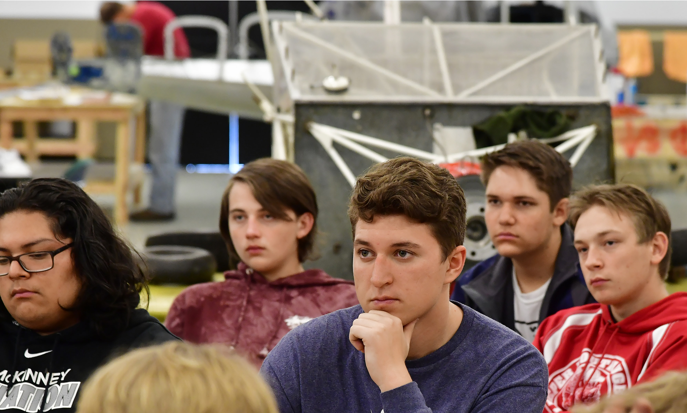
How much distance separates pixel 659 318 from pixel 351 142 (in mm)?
3474

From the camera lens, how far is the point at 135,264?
11.9 ft

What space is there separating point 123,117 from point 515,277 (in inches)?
315

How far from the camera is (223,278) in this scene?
23.3 feet

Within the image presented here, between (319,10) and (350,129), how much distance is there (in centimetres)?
176

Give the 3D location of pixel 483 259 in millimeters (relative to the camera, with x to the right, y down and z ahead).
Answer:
(537, 206, 5621)

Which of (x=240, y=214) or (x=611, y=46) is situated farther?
(x=611, y=46)

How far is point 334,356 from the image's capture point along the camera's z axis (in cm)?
275

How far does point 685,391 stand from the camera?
1.56 m

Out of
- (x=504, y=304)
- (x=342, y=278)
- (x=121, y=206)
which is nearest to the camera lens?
(x=504, y=304)

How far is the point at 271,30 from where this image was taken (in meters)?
8.27

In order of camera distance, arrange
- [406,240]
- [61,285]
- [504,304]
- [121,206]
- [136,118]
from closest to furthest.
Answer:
[406,240] < [61,285] < [504,304] < [121,206] < [136,118]

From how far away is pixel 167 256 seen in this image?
6520mm

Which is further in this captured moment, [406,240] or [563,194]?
[563,194]

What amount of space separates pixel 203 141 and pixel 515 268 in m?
20.2

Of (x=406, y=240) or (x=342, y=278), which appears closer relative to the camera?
(x=406, y=240)

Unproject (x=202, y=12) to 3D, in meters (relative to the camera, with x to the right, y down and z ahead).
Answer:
(-2.28, -3.12, 23.56)

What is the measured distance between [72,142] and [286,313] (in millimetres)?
12249

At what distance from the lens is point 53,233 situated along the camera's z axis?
3332mm

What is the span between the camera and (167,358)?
168cm

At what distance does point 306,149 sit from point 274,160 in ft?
6.51

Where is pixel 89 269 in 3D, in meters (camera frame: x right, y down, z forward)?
(-0.58, 0.15, 3.36)

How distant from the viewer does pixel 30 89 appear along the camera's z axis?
13414 mm
